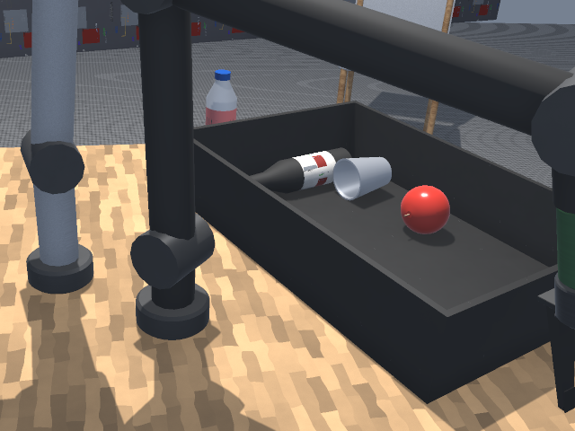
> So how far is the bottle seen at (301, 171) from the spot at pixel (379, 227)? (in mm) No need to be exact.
172
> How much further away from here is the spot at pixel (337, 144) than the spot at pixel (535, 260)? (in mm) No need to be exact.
281
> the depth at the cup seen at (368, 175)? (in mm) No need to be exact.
1201
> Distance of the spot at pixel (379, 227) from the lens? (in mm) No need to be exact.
1147
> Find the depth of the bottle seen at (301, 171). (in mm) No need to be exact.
1209
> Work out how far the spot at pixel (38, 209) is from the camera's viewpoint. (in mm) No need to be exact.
870
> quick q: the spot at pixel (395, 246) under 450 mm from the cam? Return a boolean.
False
